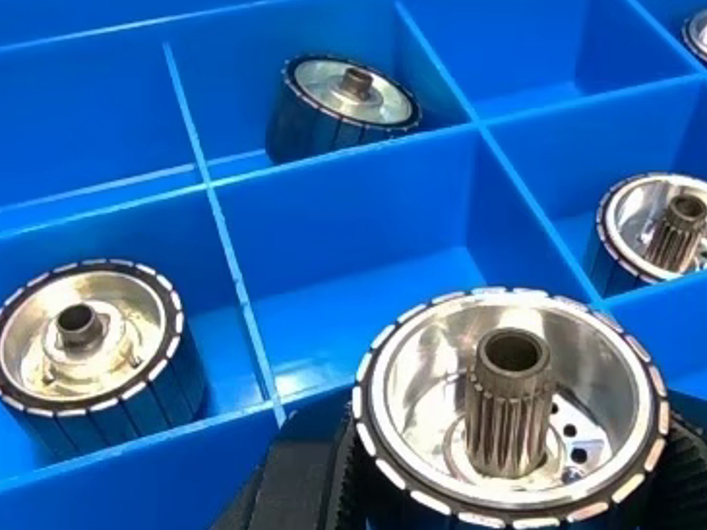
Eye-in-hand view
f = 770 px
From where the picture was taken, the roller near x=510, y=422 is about 8.1 cm away.
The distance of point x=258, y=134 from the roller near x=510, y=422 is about 12.3 cm.
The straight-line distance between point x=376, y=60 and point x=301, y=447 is 12.5 cm.
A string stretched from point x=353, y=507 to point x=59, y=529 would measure 6.0 cm.
